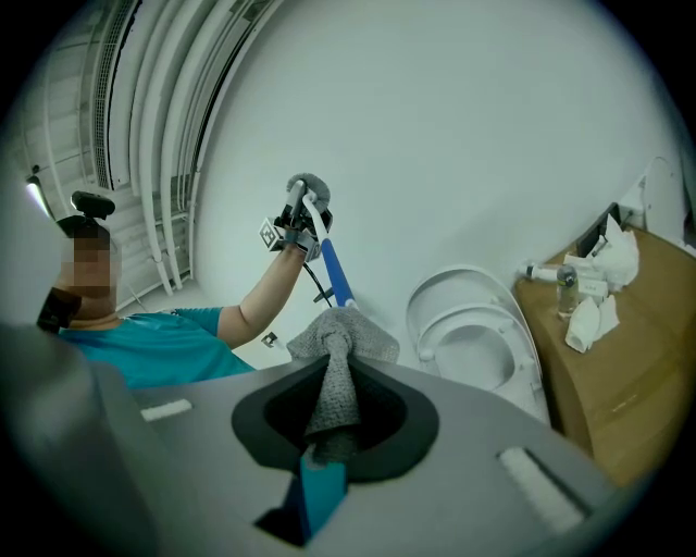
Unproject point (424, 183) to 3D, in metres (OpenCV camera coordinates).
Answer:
(0.290, -0.337, 0.529)

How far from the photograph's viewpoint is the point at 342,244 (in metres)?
0.794

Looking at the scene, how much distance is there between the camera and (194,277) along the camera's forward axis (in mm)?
1979

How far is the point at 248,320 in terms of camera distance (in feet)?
1.308

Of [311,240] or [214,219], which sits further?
[214,219]

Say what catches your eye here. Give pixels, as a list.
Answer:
- small bottle [564,286]
- grey cloth [333,349]

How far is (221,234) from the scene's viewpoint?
3.975ft

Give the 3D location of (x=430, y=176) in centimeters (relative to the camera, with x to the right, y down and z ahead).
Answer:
(30.5, -35.6, 51.0)

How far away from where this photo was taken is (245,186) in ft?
2.913

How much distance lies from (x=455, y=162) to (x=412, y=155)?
15.5cm

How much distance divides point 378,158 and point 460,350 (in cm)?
75.4

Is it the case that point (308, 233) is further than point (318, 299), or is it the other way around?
point (318, 299)

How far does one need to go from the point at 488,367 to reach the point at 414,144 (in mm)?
822

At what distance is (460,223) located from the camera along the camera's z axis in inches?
20.95

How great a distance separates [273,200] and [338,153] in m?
0.464

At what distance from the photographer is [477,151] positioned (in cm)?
39.4

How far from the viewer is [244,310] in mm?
400

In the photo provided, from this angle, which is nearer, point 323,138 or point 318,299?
point 323,138
